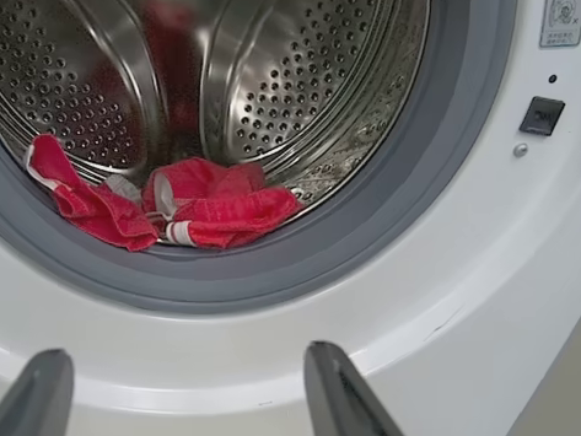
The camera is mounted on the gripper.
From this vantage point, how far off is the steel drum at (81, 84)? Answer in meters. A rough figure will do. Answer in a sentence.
The camera sees the steel drum at (81, 84) at a depth of 0.57 metres.
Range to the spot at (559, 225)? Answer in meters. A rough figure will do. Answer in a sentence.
The depth of the spot at (559, 225) is 0.39 metres.
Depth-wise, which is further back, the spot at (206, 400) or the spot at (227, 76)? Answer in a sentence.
Checking the spot at (206, 400) against the spot at (227, 76), the farther from the camera turns out to be the spot at (227, 76).
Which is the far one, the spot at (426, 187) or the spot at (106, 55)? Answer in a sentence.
In this photo, of the spot at (426, 187) and the spot at (106, 55), the more distant one is the spot at (106, 55).
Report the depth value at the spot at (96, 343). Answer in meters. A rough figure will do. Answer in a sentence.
From the lens, the spot at (96, 343) is about 0.37 metres away.
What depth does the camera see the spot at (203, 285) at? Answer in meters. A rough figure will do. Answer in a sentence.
The spot at (203, 285) has a depth from the camera of 0.38 metres.
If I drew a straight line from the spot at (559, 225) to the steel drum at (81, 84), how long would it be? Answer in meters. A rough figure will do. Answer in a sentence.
From the spot at (559, 225) to the steel drum at (81, 84) it is 0.43 metres.
